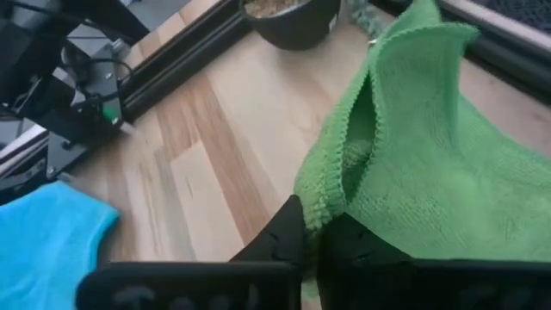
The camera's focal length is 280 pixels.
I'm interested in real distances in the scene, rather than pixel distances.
Measure the spot at pixel 326,106 to the spot at pixel 424,58, straight line. About 12.1 cm.
Using depth, how far is the spot at pixel 526,217 from the spot at pixel 370,24? About 20.1 cm.
Next, the distance between the spot at pixel 27,274 and the spot at pixel 442,288. About 41.0 cm.
Can you tell how far the spot at pixel 442,288 is from the camera? About 3.5 cm.
Distance of the spot at pixel 526,217 from the lens? About 14.3 cm.
I wonder if the spot at pixel 191,159 is further away from the camera than the spot at pixel 424,58. Yes or no? Yes.
